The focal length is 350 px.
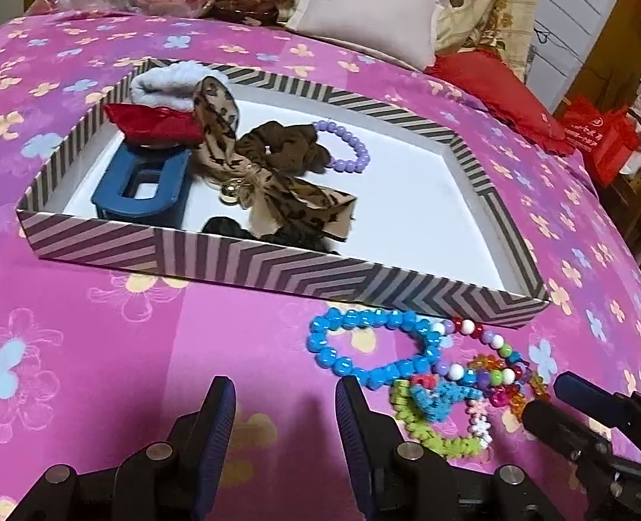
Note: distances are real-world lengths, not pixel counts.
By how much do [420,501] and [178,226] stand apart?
0.591 ft

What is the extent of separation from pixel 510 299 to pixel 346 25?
0.834 metres

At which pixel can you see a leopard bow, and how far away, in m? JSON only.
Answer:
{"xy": [286, 194], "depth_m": 0.199}

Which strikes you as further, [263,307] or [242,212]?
[242,212]

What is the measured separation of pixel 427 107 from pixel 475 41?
0.672m

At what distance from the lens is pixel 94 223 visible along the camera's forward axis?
0.131 m

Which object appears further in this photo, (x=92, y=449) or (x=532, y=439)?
(x=532, y=439)

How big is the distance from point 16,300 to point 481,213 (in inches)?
14.06

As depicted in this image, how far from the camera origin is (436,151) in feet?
1.199

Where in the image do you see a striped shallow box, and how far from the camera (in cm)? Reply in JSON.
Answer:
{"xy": [196, 265], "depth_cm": 15.9}

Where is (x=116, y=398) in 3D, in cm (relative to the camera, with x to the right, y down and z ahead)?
(-8.7, 5.8, 12.2)

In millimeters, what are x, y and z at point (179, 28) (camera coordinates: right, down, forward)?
(-232, -419, 475)

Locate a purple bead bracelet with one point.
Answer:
(351,150)

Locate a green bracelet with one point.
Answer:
(429, 435)

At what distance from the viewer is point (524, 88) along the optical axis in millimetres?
730

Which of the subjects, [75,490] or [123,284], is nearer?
[75,490]

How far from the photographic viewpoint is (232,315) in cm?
16.7

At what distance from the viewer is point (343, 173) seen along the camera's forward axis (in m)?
0.276

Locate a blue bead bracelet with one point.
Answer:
[371, 346]

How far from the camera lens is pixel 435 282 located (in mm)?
176

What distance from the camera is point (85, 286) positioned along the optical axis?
0.488 feet

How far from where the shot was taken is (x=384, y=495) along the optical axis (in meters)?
0.064
